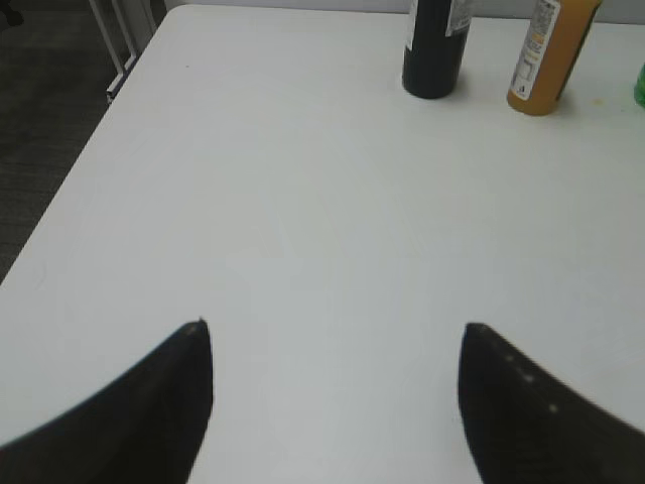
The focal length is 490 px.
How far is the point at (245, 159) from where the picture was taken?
0.471 m
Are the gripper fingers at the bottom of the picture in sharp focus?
No, the dark gripper fingers look blurry.
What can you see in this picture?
There's a white tabletop with a black labelled container, an orange-brown labelled container, a bit of something green at the edge, and two dark gripper fingers.
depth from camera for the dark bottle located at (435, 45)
0.484 m
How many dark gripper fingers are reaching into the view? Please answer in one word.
Two
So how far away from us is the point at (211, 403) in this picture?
0.120 m
